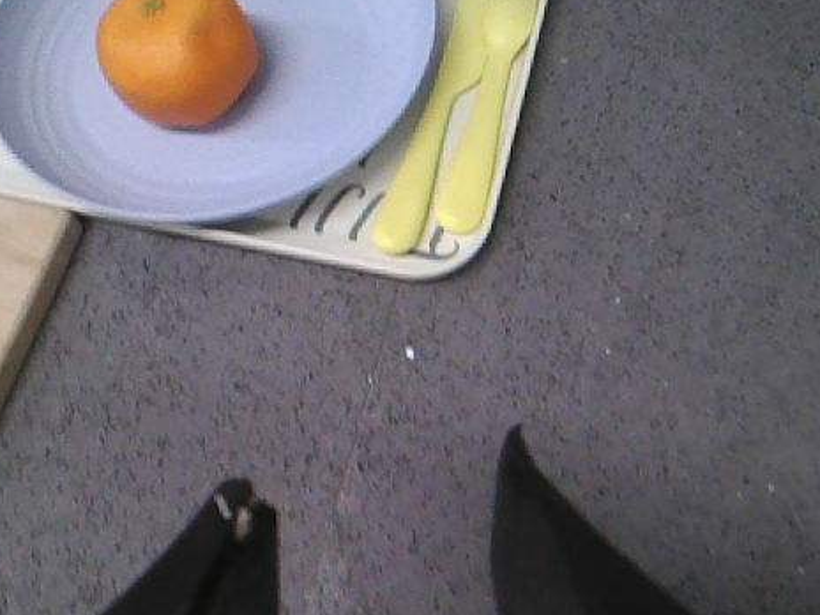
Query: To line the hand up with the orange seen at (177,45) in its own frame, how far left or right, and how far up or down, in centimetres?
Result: left: 8.6 cm, then up: 4.1 cm
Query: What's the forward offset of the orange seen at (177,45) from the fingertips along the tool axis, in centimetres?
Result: 29.9 cm
